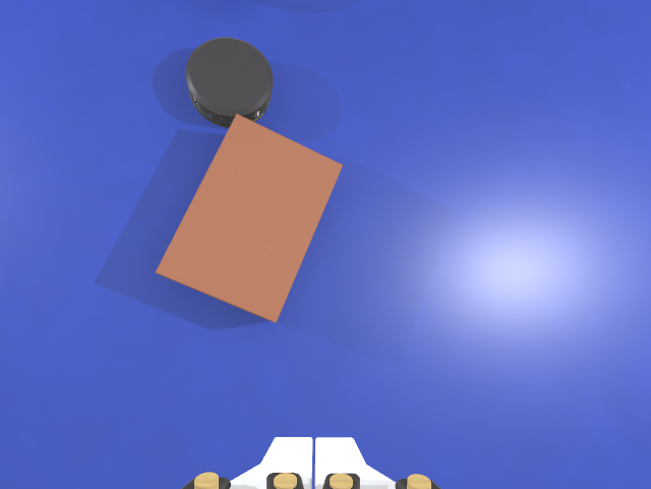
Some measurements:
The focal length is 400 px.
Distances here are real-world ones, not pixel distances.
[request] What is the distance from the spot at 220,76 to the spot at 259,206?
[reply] 14.0 centimeters
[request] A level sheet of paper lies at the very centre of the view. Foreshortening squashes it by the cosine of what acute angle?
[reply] 15°
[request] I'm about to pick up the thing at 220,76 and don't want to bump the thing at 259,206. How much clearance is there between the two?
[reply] 0.7 centimeters
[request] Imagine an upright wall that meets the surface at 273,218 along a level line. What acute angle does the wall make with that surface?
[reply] 90°
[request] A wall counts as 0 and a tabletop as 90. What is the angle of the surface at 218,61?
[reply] 90°
